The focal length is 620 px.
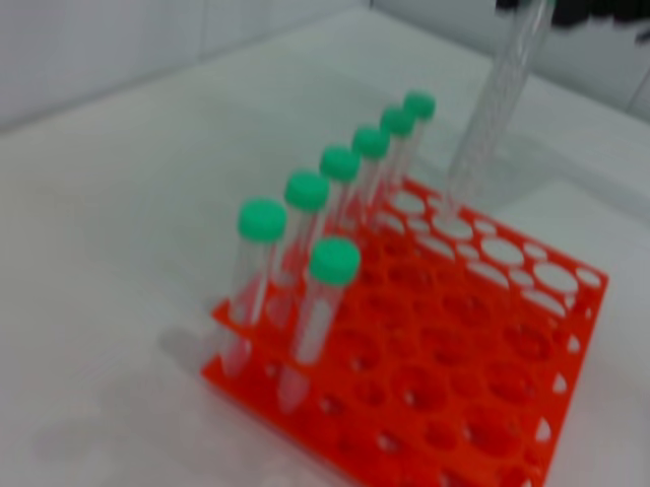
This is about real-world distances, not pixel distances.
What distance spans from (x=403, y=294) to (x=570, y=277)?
0.21 metres

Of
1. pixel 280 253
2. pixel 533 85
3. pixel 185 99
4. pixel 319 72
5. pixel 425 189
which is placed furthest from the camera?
pixel 533 85

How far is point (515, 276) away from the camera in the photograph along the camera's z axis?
0.45 metres

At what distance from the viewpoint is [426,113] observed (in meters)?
0.40

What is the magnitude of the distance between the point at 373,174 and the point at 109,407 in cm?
18.7

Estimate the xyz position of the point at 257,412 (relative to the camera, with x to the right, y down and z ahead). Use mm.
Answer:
(-30, 83, 308)

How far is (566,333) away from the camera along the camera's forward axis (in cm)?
36.7

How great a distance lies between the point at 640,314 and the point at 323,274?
33.1cm

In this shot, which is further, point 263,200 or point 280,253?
point 280,253

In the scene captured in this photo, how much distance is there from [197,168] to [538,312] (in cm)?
27.1

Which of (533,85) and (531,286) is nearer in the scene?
(531,286)

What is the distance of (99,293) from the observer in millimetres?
355

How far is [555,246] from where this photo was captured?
52.1 cm

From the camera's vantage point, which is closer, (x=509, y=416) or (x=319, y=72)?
(x=509, y=416)

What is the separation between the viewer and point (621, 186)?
0.65 metres

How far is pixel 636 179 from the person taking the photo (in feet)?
2.19

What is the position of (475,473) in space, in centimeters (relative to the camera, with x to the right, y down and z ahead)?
(6.6, 9.5, 26.1)

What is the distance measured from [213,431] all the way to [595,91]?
751mm

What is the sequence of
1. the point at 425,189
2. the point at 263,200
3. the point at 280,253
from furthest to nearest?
1. the point at 425,189
2. the point at 280,253
3. the point at 263,200

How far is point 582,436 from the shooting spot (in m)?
0.36

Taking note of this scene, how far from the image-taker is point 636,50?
2.616 ft

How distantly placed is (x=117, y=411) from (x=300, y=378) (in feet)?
0.29

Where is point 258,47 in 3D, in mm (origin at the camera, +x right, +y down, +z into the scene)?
(-67, -225, 700)
